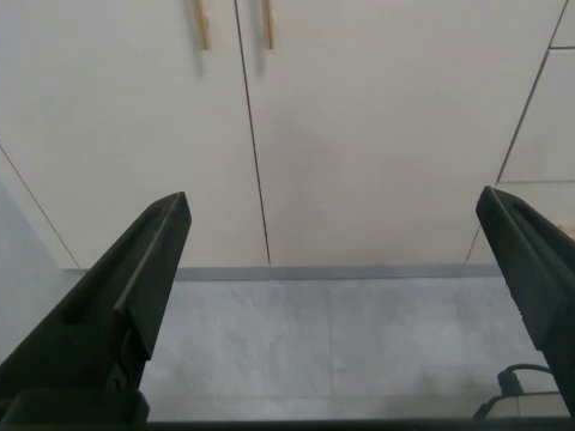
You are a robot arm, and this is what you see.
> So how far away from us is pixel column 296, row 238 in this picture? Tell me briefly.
In camera coordinates, pixel column 296, row 238 has a depth of 28 inches.
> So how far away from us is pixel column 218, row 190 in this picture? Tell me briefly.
In camera coordinates, pixel column 218, row 190 has a depth of 25 inches.
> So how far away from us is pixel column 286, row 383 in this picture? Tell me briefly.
In camera coordinates, pixel column 286, row 383 has a depth of 27 inches.
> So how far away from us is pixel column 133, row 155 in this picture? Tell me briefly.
In camera coordinates, pixel column 133, row 155 has a depth of 24 inches.
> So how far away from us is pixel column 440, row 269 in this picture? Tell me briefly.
In camera coordinates, pixel column 440, row 269 has a depth of 32 inches.
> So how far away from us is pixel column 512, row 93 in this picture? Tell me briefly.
In camera coordinates, pixel column 512, row 93 has a depth of 20 inches.
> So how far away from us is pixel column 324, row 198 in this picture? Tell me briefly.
Along the camera's viewing axis, pixel column 324, row 198 is 26 inches out.
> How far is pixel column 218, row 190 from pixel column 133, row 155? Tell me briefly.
Pixel column 218, row 190 and pixel column 133, row 155 are 5 inches apart.
